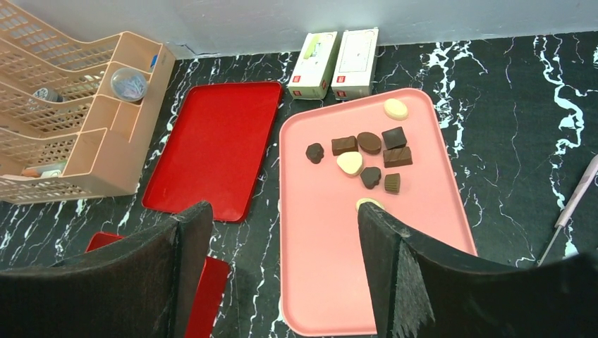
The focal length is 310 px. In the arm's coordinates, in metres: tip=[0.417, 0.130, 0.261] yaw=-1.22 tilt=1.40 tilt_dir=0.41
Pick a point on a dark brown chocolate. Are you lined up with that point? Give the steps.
Dark brown chocolate: pixel (397, 156)
Where the gripper would land if it went straight down: (364, 284)
Error right in the picture: about 0.062 m
Error up in the picture: about 0.148 m
Picture right, in the arm's axes = (cos(yaw), sin(yaw)) = (cos(-1.22), sin(-1.22)) = (0.344, -0.939)
Picture up, in the arm's axes = (-sin(yaw), cos(yaw)) = (0.939, 0.344)
Move = error right * picture right + error up * picture up = 0.062 * (0.344, -0.939) + 0.148 * (0.939, 0.344) = (0.160, -0.007) m
Target = tip + move = (0.417, 0.130) + (0.160, -0.007) = (0.577, 0.123) m
Distance to move = sqrt(0.160^2 + (-0.007)^2) = 0.160 m
Lined up (within 0.02 m)? 0.160 >= 0.02, so no
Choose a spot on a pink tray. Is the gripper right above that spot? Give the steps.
Pink tray: pixel (324, 293)
Where the gripper would land if it went straight down: (364, 284)
Error right in the picture: about -0.047 m
Error up in the picture: about -0.006 m
Picture right, in the arm's axes = (cos(yaw), sin(yaw)) = (cos(-1.22), sin(-1.22)) = (0.344, -0.939)
Picture up, in the arm's axes = (-sin(yaw), cos(yaw)) = (0.939, 0.344)
Move = error right * picture right + error up * picture up = -0.047 * (0.344, -0.939) + (-0.006) * (0.939, 0.344) = (-0.022, 0.042) m
Target = tip + move = (0.417, 0.130) + (-0.022, 0.042) = (0.395, 0.172) m
Distance to move = sqrt((-0.022)^2 + 0.042^2) = 0.047 m
Lined up (within 0.02 m)? 0.047 >= 0.02, so no
